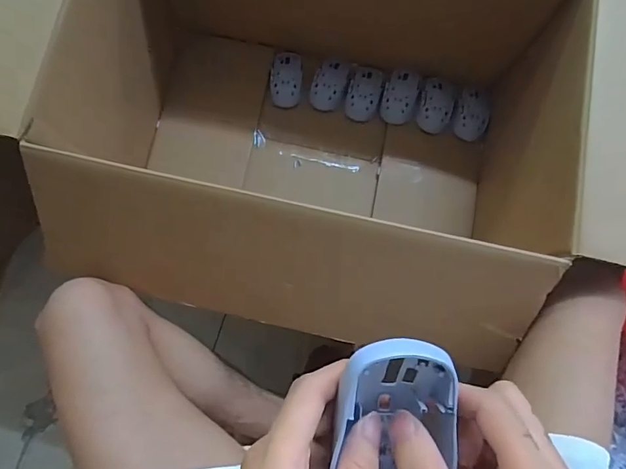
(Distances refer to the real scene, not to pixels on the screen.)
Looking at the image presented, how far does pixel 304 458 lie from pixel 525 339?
0.400 m

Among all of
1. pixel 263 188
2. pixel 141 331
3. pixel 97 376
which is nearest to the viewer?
pixel 97 376

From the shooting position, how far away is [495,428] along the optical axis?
0.702 feet

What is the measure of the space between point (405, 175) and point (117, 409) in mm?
554

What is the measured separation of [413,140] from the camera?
0.777 metres

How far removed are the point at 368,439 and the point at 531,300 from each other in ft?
1.094

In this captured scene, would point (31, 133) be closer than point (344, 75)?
Yes

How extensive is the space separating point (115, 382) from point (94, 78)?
36.5 cm

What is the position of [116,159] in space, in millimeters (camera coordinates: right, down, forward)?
(-285, -109, 646)

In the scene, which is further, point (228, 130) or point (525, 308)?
point (228, 130)

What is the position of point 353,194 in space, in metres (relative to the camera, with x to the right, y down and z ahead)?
(0.071, -0.069, 0.772)

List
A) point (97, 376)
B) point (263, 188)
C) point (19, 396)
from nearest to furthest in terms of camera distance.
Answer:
point (97, 376), point (263, 188), point (19, 396)

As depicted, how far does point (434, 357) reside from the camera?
0.222m

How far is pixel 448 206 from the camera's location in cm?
75.9

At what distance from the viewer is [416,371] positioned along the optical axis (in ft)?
0.760

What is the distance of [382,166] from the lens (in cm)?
77.6

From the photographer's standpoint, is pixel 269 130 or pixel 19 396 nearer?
pixel 269 130

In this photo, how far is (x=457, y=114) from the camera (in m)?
0.778

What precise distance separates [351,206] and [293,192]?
10.1 centimetres

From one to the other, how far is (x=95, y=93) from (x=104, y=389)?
35.7 cm

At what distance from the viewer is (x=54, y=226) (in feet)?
1.678

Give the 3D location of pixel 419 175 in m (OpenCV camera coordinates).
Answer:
(0.185, -0.103, 0.767)

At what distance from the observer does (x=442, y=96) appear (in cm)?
76.9
